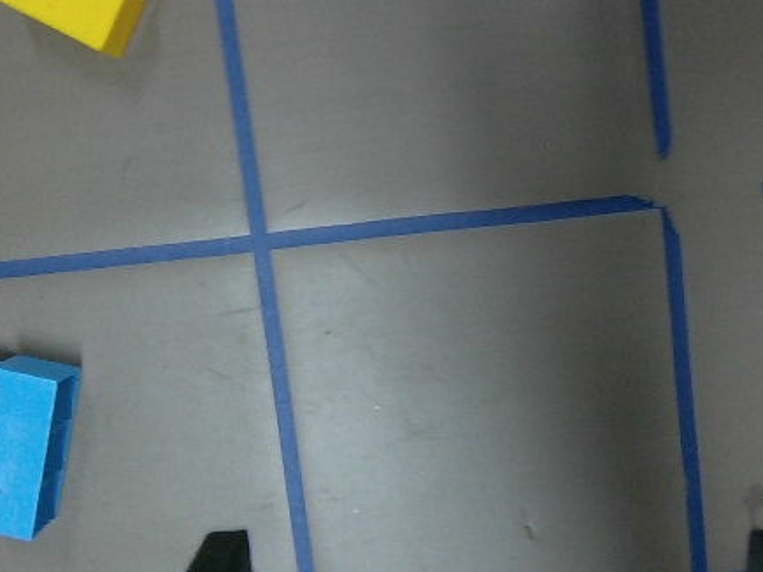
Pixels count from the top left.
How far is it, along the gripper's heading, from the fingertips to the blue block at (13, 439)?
282 mm
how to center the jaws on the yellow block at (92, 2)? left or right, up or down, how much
Left: 199 mm, up: 157 mm
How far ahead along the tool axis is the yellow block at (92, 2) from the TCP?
286 mm
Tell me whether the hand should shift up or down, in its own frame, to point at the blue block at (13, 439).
Down
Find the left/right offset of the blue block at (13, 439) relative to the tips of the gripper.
Left: 253 mm
